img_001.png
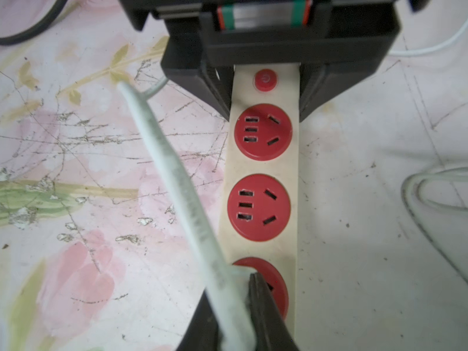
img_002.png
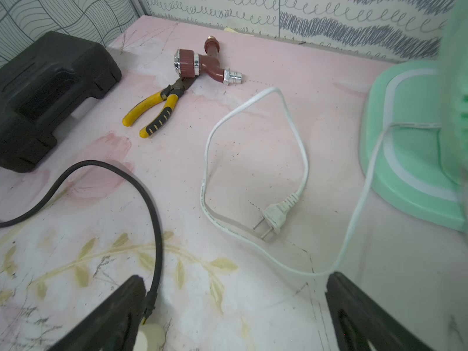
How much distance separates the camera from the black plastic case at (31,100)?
around 0.304 m
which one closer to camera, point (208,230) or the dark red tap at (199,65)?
point (208,230)
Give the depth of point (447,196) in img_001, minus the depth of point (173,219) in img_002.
-0.106 m
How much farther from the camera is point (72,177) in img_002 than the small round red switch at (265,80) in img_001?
0.163 m
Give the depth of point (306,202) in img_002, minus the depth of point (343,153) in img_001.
0.073 m
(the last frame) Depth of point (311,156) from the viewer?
around 0.243 m
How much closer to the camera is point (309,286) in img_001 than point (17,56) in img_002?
0.230 m
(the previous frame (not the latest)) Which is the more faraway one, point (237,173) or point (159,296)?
point (159,296)
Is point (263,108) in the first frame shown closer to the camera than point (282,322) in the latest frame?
yes
